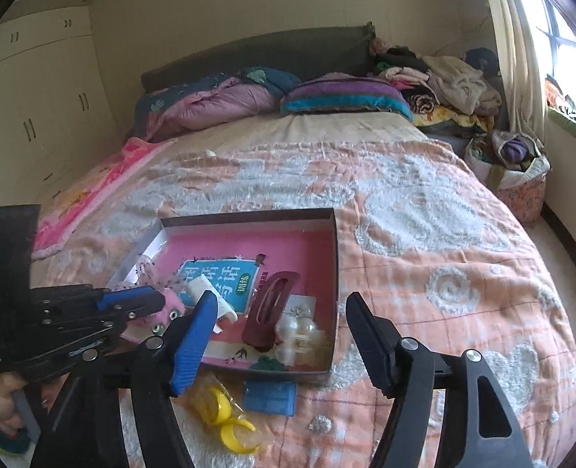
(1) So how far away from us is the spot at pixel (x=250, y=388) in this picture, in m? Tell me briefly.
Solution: Roughly 0.165 m.
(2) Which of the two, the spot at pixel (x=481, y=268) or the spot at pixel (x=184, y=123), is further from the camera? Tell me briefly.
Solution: I think the spot at pixel (x=184, y=123).
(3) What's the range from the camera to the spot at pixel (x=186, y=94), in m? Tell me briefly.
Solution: Looks like 1.068 m.
